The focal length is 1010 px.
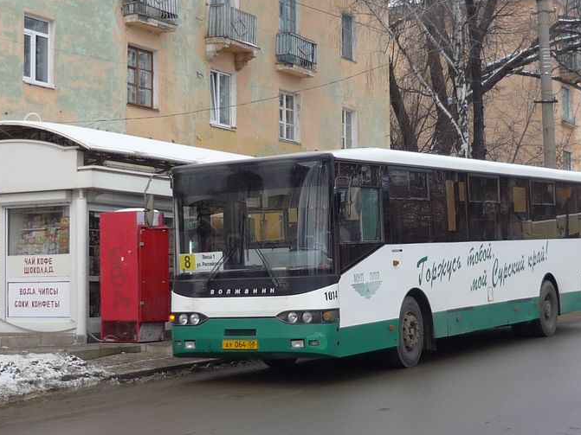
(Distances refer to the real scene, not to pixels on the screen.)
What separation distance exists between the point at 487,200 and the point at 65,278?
22.7ft

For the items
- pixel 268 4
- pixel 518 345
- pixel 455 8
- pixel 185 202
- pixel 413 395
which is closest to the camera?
pixel 413 395

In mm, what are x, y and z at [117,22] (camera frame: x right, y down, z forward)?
(-4497, -5056, 26354)

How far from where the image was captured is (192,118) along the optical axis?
28798 mm

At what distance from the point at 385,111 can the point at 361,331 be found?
26235 millimetres

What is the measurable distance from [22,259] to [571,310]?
9980 millimetres

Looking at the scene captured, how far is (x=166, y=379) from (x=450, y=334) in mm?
4168

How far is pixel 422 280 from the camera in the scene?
13822 mm

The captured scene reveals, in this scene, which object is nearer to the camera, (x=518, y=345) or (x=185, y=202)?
(x=185, y=202)

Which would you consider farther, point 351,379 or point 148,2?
point 148,2

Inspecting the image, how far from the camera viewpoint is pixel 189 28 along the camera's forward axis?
94.4 feet

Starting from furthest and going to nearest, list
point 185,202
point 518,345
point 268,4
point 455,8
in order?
point 268,4
point 455,8
point 518,345
point 185,202

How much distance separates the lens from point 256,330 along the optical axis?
12.1 metres

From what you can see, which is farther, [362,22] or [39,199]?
[362,22]

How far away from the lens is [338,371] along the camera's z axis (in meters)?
13.5

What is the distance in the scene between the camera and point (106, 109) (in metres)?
25.9

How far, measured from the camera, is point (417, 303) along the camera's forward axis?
13875 mm

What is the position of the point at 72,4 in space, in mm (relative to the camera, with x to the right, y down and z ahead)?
(-5397, -5266, 25086)

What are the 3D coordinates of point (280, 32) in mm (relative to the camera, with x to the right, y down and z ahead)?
(-302, -5812, 31982)

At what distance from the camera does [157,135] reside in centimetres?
2737

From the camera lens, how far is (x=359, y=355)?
15.2 meters

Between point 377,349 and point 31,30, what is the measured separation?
48.2 feet

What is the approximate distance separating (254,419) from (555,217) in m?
10.3
